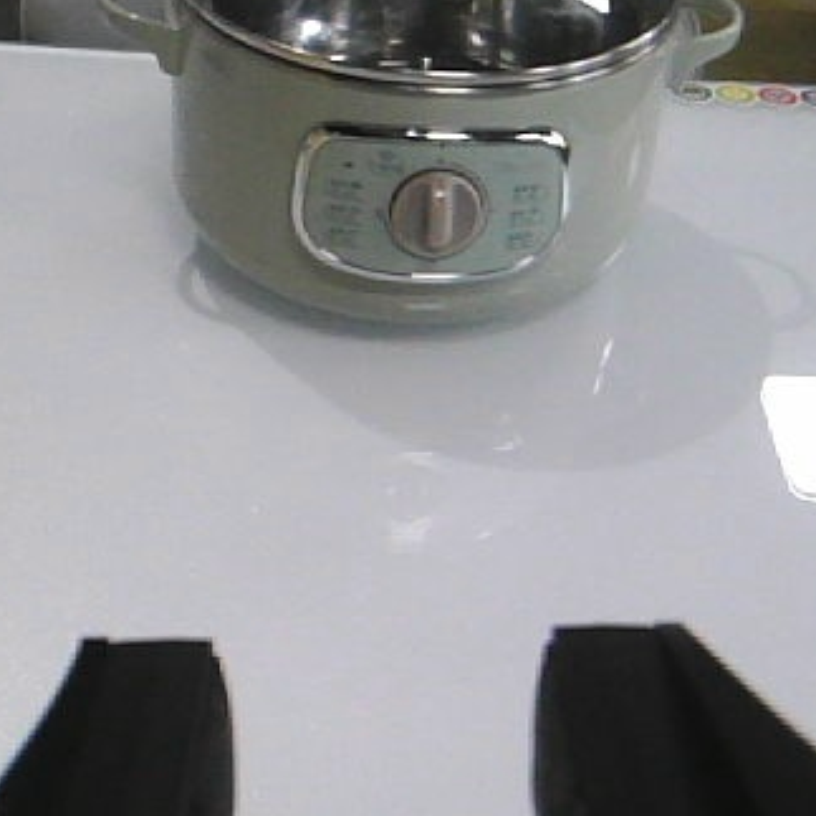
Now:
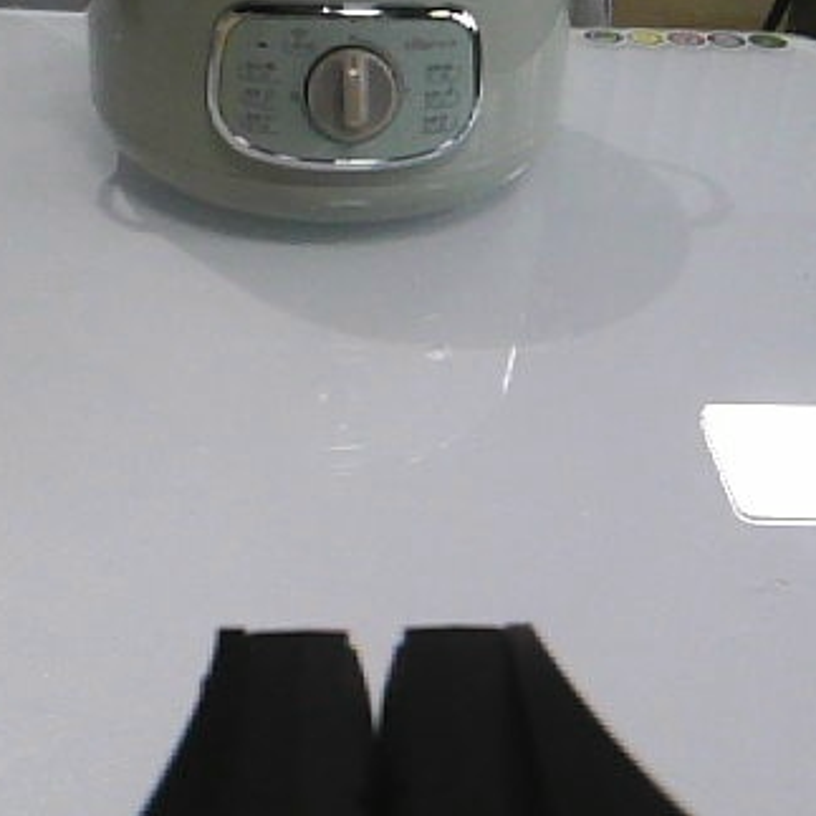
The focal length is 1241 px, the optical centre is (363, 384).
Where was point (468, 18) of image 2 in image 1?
[557, 139]
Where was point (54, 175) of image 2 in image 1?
[133, 253]
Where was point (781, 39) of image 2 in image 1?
out of view
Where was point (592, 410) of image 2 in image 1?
[667, 554]
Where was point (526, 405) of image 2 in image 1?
[600, 546]
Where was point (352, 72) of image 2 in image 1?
[438, 193]
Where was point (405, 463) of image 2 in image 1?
[477, 613]
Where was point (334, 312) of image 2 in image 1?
[409, 425]
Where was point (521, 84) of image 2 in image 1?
[608, 193]
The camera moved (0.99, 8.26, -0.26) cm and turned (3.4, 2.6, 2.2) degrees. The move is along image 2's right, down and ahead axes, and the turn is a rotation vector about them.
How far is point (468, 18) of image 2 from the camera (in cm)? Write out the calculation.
Same point in image 1: (557, 139)
Lens distortion: small
With the camera's turn undone = (557, 139) rotated by (-3.4, -2.6, -2.2) degrees = (490, 210)
Disparity in y = 210 - 18 = 192 px
Pixels from centre = 210 - 384 = -174 px
Depth = (focal length * move down - pixels from centre * move ahead) / disparity = (1241 * 8.26 - (-174) * (-0.26)) / 192 = (10250.66 - 45.24) / 192 = 10205.42 / 192 = 53.2 cm
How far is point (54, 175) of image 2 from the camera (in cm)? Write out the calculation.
Same point in image 1: (133, 253)
Lens distortion: small
With the camera's turn undone = (133, 253) rotated by (-3.4, -2.6, -2.2) degrees = (72, 336)
Disparity in y = 336 - 175 = 161 px
Pixels from centre = 336 - 384 = -48 px
Depth = (focal length * move down - pixels from centre * move ahead) / disparity = (1241 * 8.26 - (-48) * (-0.26)) / 161 = (10250.66 - 12.48) / 161 = 10238.18 / 161 = 63.6 cm
